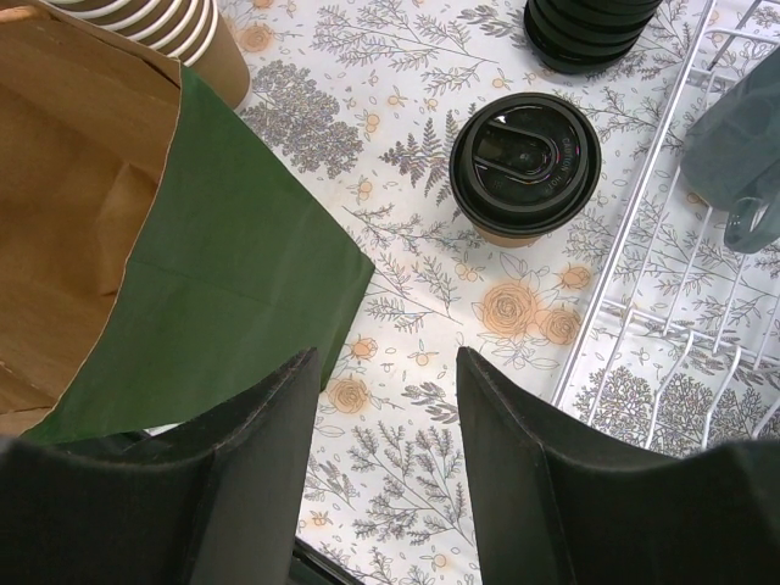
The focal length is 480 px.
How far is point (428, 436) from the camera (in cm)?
36.5
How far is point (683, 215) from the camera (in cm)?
35.9
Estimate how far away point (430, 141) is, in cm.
39.7
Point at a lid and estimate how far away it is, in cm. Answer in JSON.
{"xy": [527, 155], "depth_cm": 27.8}
